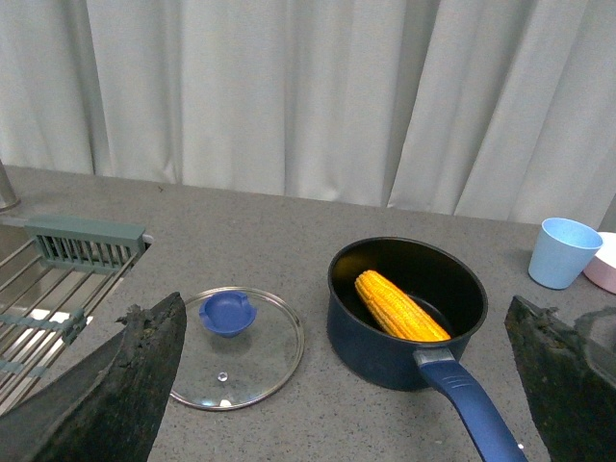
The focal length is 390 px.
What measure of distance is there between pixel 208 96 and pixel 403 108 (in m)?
0.330

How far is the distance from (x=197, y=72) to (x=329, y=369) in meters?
0.514

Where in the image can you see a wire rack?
[48, 290]

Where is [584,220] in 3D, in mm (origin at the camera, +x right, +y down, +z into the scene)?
(504, -29, 691)

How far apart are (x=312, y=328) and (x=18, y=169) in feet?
2.377

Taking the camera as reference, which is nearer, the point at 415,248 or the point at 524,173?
the point at 415,248

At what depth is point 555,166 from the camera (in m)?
0.649

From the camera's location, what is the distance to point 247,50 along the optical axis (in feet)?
1.962

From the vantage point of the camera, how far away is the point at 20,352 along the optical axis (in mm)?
491

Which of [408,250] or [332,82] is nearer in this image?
[408,250]

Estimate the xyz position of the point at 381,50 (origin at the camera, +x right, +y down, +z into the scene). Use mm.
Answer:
(110, -276, 566)

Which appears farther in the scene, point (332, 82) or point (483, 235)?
point (483, 235)

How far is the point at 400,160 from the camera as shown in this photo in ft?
2.162

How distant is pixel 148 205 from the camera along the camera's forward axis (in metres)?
0.687

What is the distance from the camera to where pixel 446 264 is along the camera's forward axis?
1.494ft

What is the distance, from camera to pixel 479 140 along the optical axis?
64.6cm

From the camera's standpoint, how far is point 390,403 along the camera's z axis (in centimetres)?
38.4

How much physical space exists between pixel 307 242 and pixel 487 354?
0.301m
